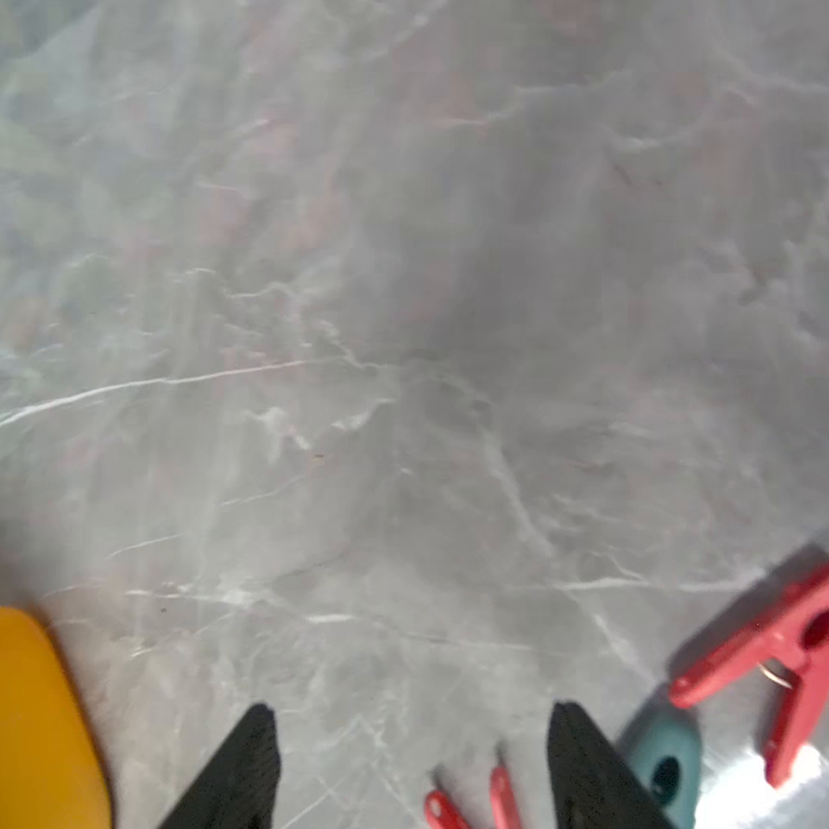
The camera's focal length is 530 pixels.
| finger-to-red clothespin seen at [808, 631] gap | 11.6 cm |
